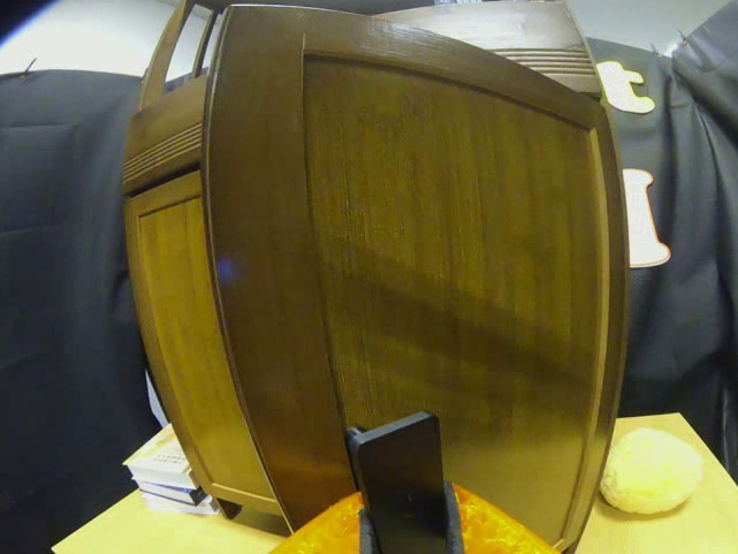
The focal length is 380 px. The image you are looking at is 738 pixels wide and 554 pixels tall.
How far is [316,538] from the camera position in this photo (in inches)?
3.52

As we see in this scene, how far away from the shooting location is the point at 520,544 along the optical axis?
0.251 feet

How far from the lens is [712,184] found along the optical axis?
1.976 feet

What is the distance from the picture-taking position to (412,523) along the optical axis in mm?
107

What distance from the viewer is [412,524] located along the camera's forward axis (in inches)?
4.20

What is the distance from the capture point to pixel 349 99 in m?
0.129

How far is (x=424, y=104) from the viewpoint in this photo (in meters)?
0.142
